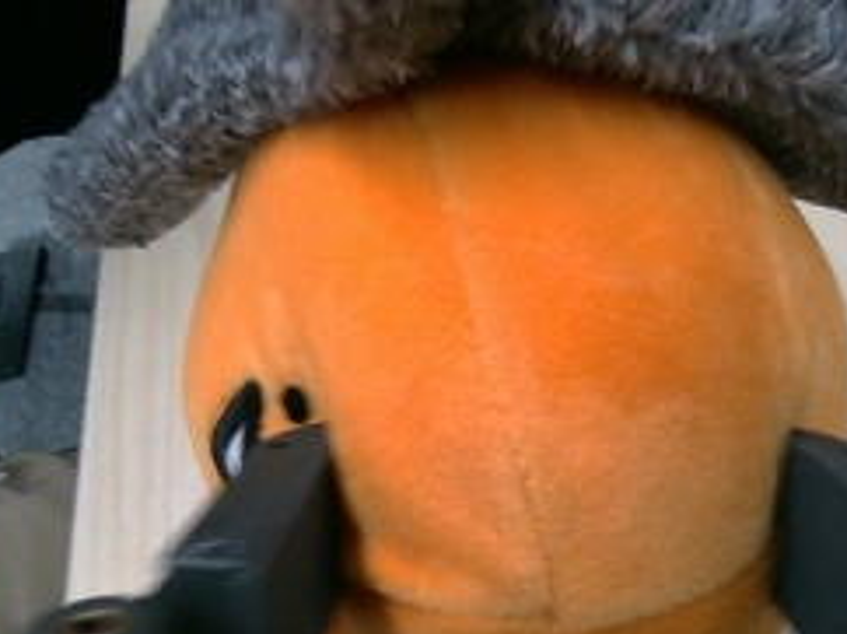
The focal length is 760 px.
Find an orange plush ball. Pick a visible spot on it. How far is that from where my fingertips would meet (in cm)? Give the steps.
Where the fingertips would meet: pixel (542, 465), depth ≈ 11.2 cm
Orange plush ball: pixel (523, 288), depth ≈ 7.9 cm
Forward = object depth − fingertip depth = 7.9 − 11.2 = -3.3 cm
Right of the fingertips ≈ -0.5 cm
Down from the fingertips ≈ -2.0 cm
Straight-line distance = √(forward² + right² + down²) = √((-3.3)² + (-0.5)² + (-2.0)²) = 3.9 cm
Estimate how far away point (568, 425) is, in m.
0.077
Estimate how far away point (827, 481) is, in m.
0.083
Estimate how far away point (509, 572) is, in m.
0.077
